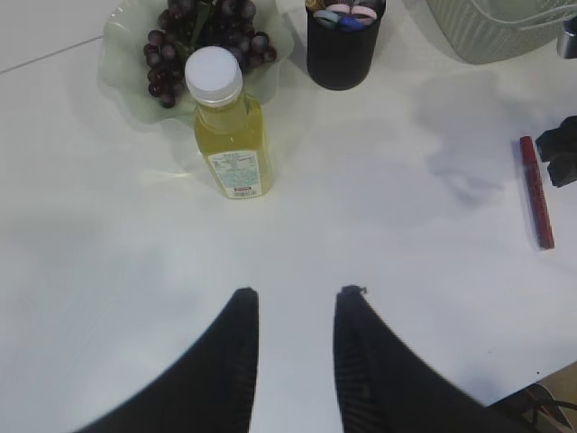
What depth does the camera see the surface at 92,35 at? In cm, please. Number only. 57.7
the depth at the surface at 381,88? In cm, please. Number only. 54.2
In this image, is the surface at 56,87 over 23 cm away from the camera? yes
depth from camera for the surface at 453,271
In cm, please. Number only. 46.9
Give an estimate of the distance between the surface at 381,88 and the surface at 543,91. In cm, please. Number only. 19.1
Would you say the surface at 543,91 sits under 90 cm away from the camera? yes
